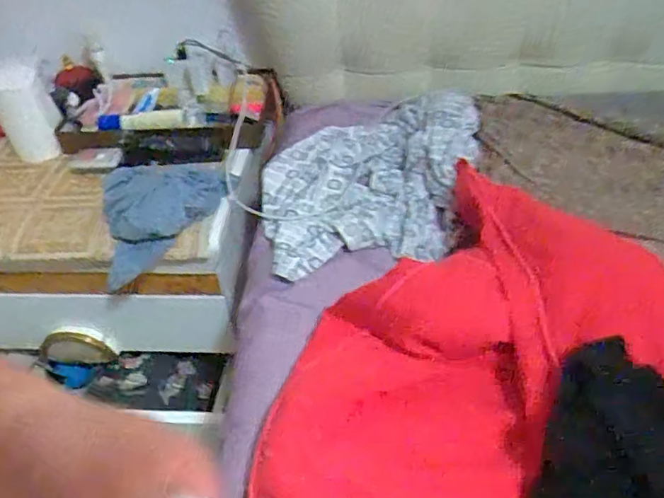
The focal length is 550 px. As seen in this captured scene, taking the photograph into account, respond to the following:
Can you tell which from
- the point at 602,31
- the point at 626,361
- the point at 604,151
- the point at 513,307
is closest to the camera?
the point at 626,361

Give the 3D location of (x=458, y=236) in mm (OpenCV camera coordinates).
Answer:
(158, -15, 688)

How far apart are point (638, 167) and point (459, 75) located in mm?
301

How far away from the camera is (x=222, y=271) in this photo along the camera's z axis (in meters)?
0.776

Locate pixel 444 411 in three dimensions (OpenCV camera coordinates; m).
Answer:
(0.106, 0.153, 0.521)

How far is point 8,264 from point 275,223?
15.12 inches

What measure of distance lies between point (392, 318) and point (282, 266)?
0.559 ft

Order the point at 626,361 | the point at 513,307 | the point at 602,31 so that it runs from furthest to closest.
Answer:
the point at 602,31, the point at 513,307, the point at 626,361

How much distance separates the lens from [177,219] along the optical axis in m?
0.732

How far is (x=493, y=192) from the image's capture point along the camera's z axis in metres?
0.662

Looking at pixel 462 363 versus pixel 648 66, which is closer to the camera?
pixel 462 363

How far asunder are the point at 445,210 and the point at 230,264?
0.303 metres

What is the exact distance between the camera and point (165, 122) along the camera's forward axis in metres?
0.867

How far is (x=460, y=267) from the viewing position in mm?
547

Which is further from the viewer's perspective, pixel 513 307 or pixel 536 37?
pixel 536 37

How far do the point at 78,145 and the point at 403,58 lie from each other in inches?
21.30

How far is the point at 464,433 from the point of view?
504 millimetres

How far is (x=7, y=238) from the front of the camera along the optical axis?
76.8 centimetres

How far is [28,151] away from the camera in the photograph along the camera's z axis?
2.890 feet

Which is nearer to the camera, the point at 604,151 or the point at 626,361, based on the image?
the point at 626,361

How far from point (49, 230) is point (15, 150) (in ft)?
0.698

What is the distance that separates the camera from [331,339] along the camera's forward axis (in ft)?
1.892

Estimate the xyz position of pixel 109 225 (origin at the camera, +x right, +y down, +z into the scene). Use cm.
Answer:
(-29.5, -3.1, 73.2)
